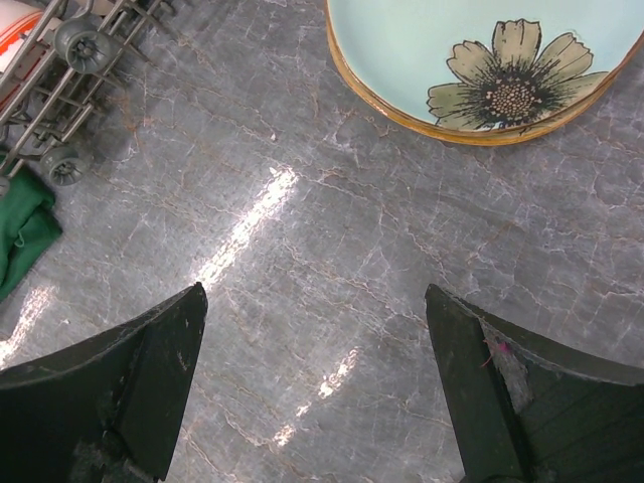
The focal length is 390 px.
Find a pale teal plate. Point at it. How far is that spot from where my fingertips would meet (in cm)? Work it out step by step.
Where the fingertips would meet: pixel (315, 297), depth: about 14.9 cm
Pale teal plate: pixel (459, 64), depth: about 25.8 cm
Forward = object depth - fingertip depth = 25.8 - 14.9 = 10.9 cm
Right of the fingertips: about 9.4 cm
Down from the fingertips: about -13.8 cm
Straight-line distance = sqrt(forward^2 + right^2 + down^2) = sqrt(10.9^2 + 9.4^2 + (-13.8)^2) = 19.9 cm
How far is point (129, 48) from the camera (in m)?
0.330
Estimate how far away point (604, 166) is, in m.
0.260
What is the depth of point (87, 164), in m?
0.335
